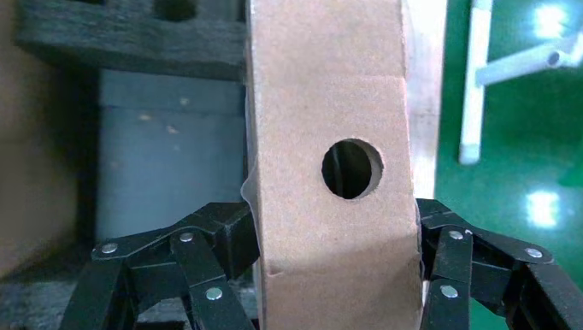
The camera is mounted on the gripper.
### Depth reading at the box located at (330, 118)?
a. 21 centimetres b. 12 centimetres
b

### For the log: distance between the box located at (330, 118) and the point at (143, 53)?
a. 58 centimetres b. 32 centimetres
b

### I'd like to know which is nearer the camera: the point at (30, 264) or the point at (384, 105).
a. the point at (30, 264) b. the point at (384, 105)
b

